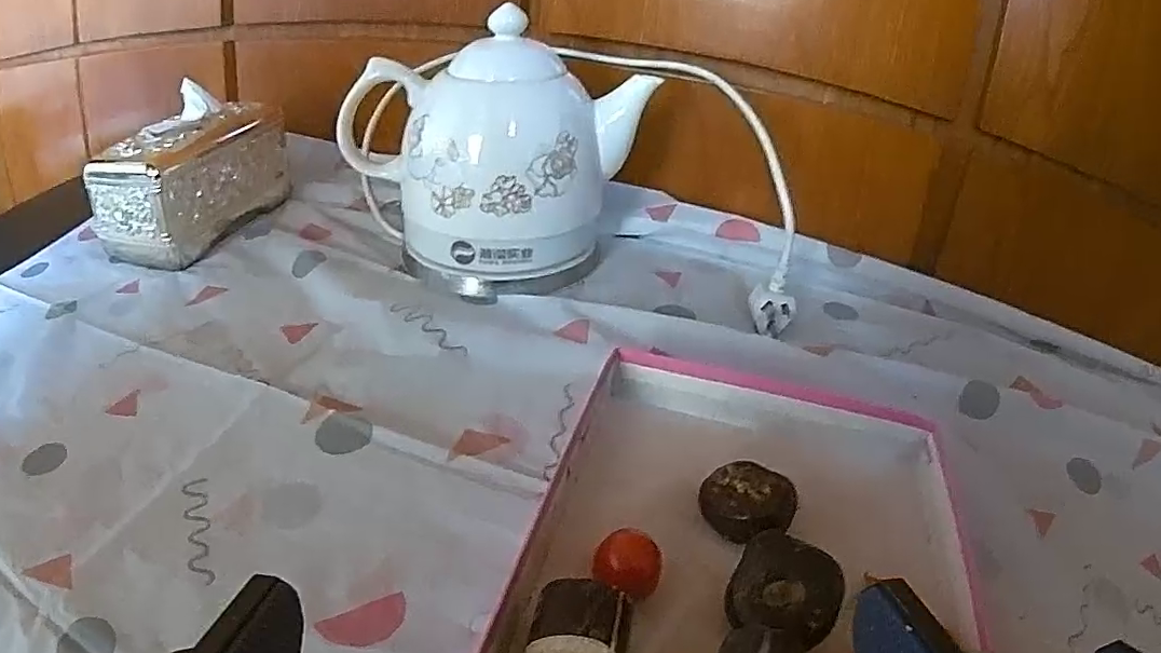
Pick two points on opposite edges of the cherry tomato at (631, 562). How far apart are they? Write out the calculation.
Real size ≈ 2.7 cm
Edge pixels: (598, 544), (660, 578)
Apparent size = √((660 - 598)² + (578 - 544)²) = 71 px
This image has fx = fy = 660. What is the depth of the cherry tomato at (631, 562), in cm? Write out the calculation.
Distance = focal length · real size / apparent size = 660 · 2.7 / 71 = 25.1 cm
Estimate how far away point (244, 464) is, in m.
0.30
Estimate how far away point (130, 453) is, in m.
0.29
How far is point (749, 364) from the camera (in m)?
0.39
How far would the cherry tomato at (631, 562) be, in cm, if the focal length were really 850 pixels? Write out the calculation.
Distance = focal length · real size / apparent size = 850 · 2.7 / 71 = 32.3 cm
